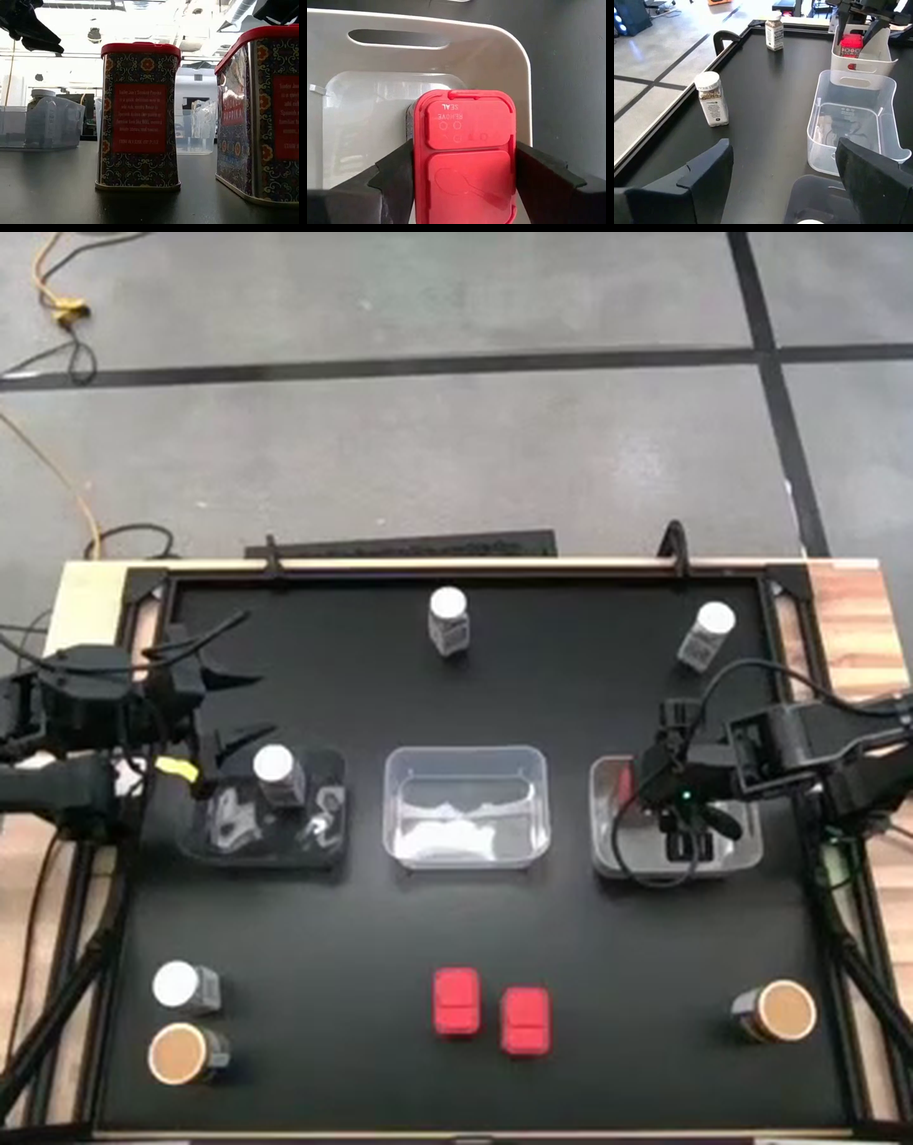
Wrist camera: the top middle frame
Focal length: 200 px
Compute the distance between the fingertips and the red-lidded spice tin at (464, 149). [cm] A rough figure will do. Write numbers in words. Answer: three centimetres
